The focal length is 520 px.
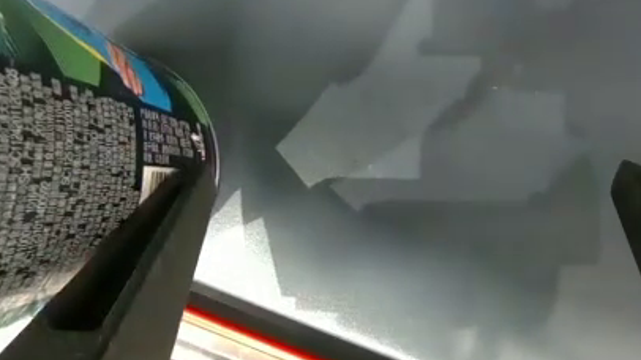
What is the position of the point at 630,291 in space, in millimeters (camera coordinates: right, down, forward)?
(92, 33, 144)

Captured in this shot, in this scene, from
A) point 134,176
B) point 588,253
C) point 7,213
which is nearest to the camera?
point 7,213

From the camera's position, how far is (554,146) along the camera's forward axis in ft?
0.488

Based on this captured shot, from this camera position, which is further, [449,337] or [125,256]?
[449,337]

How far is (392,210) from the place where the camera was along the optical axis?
152mm

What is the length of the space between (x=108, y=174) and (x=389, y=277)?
8.2 centimetres

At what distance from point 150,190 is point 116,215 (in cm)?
1.1

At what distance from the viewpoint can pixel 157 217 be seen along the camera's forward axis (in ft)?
0.359

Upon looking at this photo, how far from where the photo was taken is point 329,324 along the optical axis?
0.152 m

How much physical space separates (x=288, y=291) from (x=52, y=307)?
7.7cm

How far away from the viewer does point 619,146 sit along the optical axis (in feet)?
0.483

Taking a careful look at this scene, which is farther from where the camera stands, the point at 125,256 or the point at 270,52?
the point at 270,52

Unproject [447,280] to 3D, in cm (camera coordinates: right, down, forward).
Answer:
(3.8, 3.0, 14.9)

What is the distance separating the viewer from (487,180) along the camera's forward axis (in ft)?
0.492

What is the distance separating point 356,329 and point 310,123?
62 millimetres

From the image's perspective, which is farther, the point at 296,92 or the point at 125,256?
the point at 296,92

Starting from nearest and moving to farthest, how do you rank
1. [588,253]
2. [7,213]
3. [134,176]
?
[7,213] < [134,176] < [588,253]

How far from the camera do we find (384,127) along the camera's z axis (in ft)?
0.504

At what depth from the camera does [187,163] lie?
13.0cm

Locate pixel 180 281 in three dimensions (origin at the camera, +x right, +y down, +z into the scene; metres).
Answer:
(-0.029, 0.021, 0.110)

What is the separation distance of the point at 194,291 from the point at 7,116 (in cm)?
9.0

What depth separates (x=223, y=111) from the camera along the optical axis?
158mm
